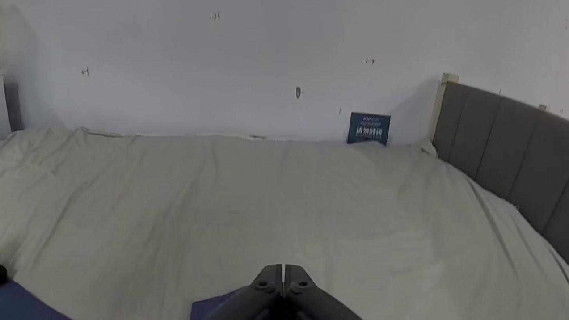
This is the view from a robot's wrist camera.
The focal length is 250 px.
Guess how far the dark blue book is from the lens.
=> 103.1 cm
